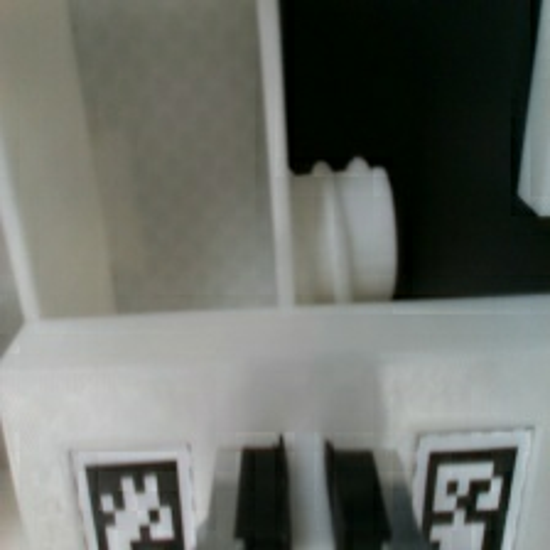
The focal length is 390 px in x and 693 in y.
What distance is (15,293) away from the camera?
136mm

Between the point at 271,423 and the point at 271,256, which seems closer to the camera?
the point at 271,423

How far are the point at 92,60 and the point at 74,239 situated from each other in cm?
3.1

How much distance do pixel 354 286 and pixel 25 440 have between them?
70 millimetres

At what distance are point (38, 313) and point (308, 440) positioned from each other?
0.068 meters

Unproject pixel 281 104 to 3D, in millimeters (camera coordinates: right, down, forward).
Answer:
(0, -19, 79)

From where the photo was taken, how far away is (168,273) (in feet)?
0.439

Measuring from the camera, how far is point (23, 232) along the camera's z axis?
0.090 meters

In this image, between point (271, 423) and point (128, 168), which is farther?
point (128, 168)

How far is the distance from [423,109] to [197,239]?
0.253ft

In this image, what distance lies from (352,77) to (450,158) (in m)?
0.036

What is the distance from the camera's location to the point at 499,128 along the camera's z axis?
125mm

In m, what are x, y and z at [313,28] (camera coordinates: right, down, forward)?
(0.010, -0.041, 0.118)

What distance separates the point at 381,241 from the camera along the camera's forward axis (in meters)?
0.093

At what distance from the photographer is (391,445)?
7.2 centimetres

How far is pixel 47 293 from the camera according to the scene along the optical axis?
98 mm

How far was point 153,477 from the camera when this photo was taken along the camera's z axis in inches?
2.92

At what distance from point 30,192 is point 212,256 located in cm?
5.4

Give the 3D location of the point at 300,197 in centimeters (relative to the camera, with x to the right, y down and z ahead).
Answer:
(0.5, -1.0, 9.3)

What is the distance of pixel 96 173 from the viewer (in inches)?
4.91

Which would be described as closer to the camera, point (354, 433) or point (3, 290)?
point (354, 433)
